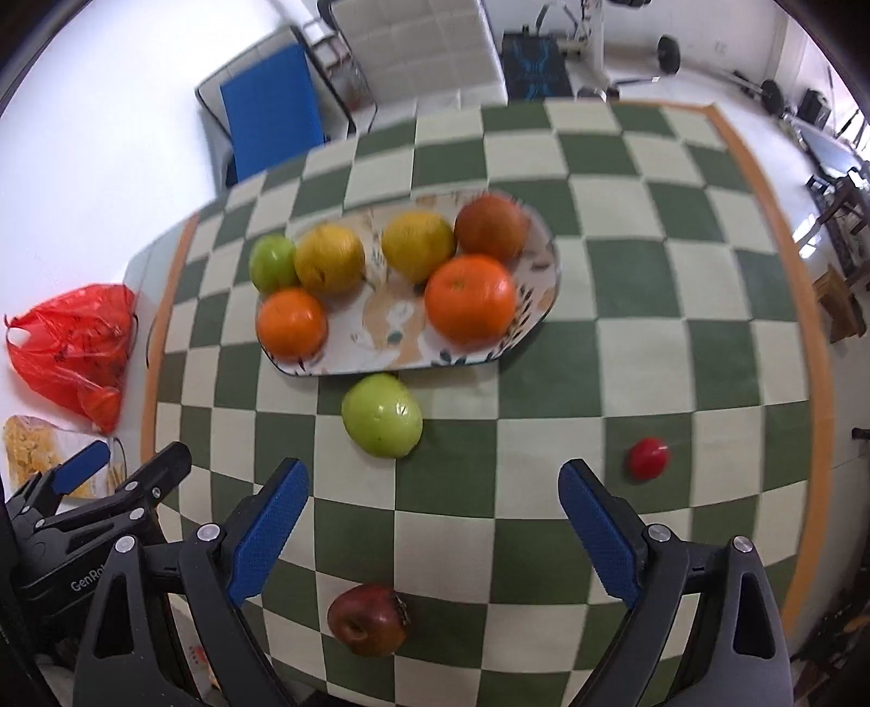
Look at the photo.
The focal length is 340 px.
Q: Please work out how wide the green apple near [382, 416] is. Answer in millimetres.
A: 51mm
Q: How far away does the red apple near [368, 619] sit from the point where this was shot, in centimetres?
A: 18.7cm
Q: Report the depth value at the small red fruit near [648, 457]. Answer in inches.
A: 7.3in
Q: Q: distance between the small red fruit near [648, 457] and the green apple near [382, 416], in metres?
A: 0.183m
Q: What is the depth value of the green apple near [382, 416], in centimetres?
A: 21.4cm
